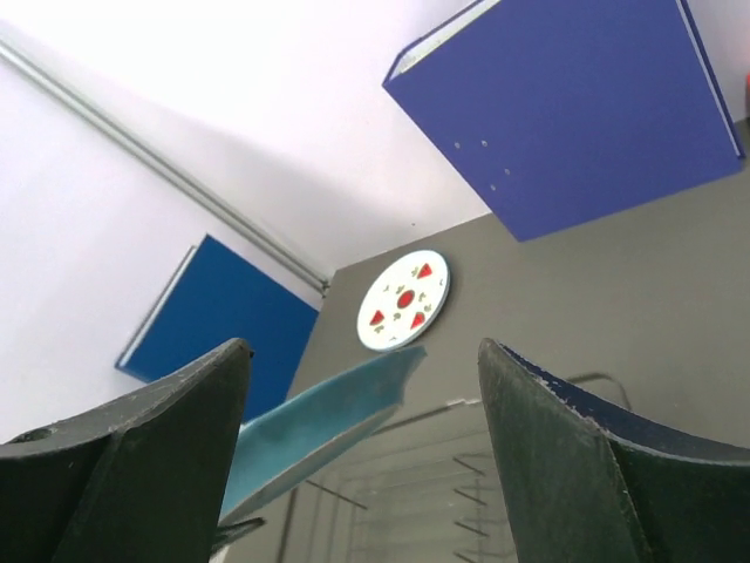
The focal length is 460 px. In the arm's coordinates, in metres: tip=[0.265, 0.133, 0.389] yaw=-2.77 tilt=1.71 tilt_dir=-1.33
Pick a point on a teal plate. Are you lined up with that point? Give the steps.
Teal plate: at (316, 428)
Where the gripper would land if lowered straight down: below the picture
Gap right in the picture ≈ -0.083 m
Gap up in the picture ≈ 0.034 m
Picture right, in the arm's axes = (cos(yaw), sin(yaw)) = (cos(-2.77), sin(-2.77)) = (-0.932, -0.363)
Picture up, in the arm's axes = (-sin(yaw), cos(yaw)) = (0.363, -0.932)
Move = gap right × picture right + gap up × picture up = -0.083 × (-0.932, -0.363) + 0.034 × (0.363, -0.932) = (0.090, -0.002) m
Target = tip + move = (0.265, 0.133) + (0.090, -0.002) = (0.355, 0.131) m
Distance to move = √(0.090² + (-0.002)²) = 0.090 m
Lined up (within 0.02 m)? 0.090 ≥ 0.02, so no
